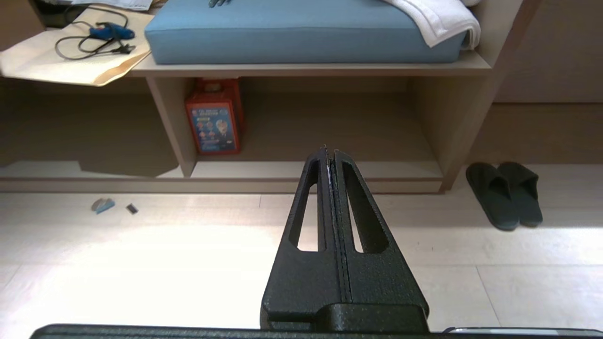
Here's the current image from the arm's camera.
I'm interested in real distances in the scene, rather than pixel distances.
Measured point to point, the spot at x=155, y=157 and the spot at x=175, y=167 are 9.5 cm apart.
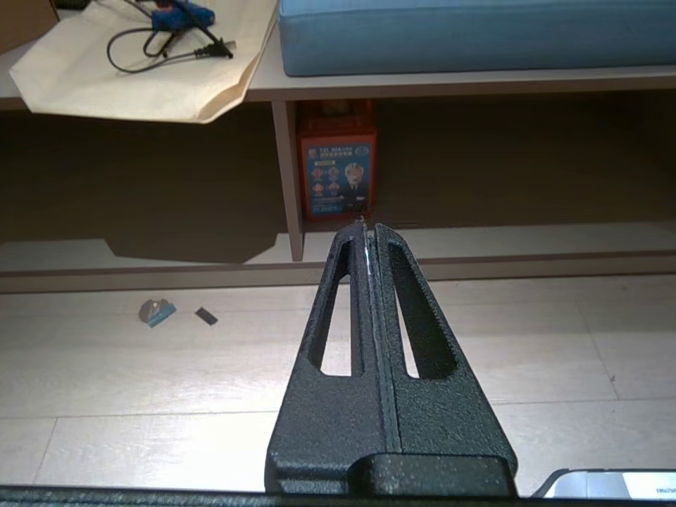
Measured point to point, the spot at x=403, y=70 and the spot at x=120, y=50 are 37.9 cm apart.
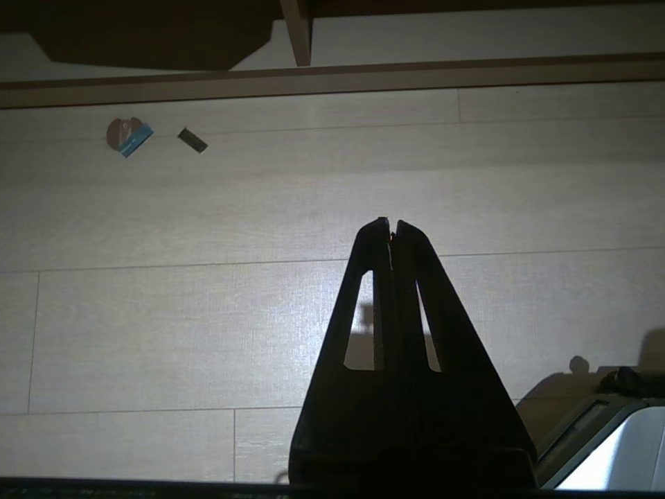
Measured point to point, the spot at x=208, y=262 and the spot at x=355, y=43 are 36.0 cm apart.
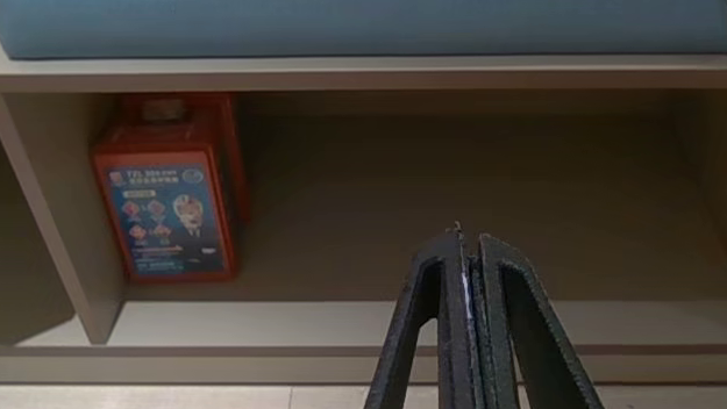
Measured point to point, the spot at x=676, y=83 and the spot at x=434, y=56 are 20.8 cm apart.
